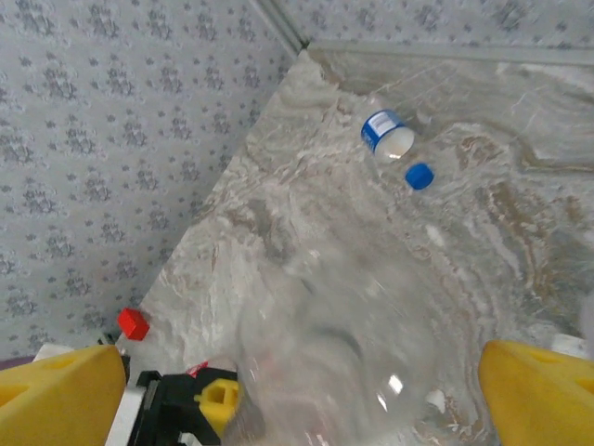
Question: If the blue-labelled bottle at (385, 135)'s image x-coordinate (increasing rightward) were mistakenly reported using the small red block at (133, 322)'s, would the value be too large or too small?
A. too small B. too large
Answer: A.

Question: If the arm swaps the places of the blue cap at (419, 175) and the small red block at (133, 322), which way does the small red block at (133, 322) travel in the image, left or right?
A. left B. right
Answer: B.

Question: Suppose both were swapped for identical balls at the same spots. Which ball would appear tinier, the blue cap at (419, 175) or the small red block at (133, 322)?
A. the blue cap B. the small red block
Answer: B.

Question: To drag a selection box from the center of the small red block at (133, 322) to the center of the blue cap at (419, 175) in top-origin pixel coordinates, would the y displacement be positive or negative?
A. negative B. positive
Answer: A.

